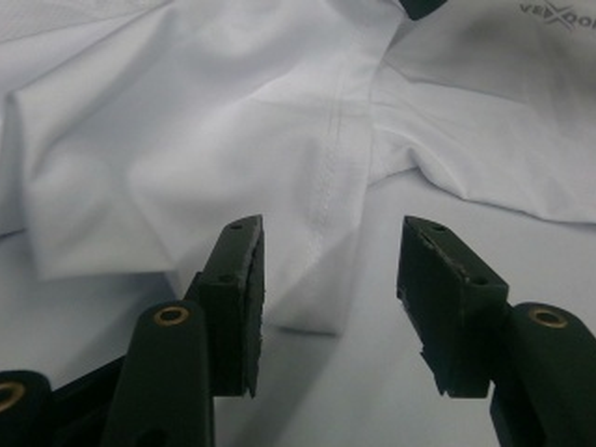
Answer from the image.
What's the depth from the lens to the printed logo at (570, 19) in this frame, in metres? approx. 0.257 metres
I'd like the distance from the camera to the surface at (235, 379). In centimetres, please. approx. 6.8 centimetres
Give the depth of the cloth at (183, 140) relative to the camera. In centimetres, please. approx. 10.7 centimetres
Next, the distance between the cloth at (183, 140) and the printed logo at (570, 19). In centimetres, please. approx. 27.7 centimetres
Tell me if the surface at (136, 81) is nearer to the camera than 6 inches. yes
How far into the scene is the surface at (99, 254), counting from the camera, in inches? approx. 3.3 inches
